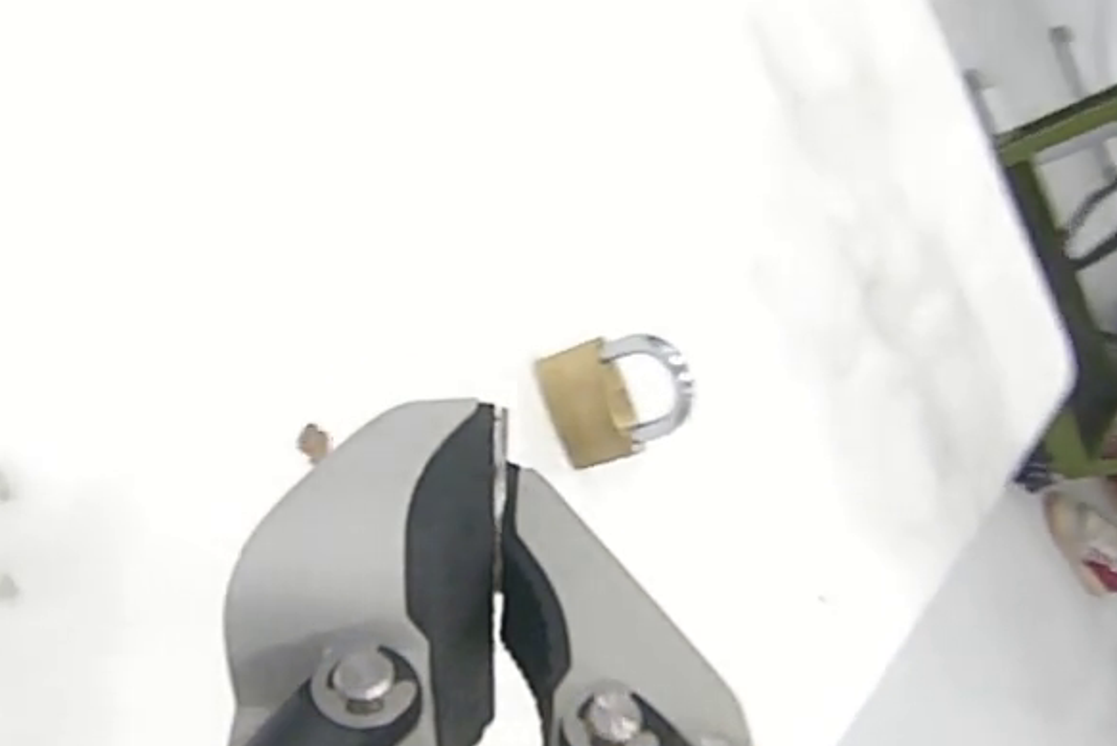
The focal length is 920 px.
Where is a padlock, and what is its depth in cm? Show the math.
Location: (606, 399)
Opposite edges: (599, 338), (641, 453)
Size in pixels = sqrt((641 - 599)**2 + (453 - 338)**2) = 122 px
True size ~ 4.4 cm
Distance = focal length * true size / size in pixels = 920 * 4.4 / 122 = 33.2 cm
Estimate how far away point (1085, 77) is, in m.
2.693
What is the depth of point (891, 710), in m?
1.594
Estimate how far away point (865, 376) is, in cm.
49.1
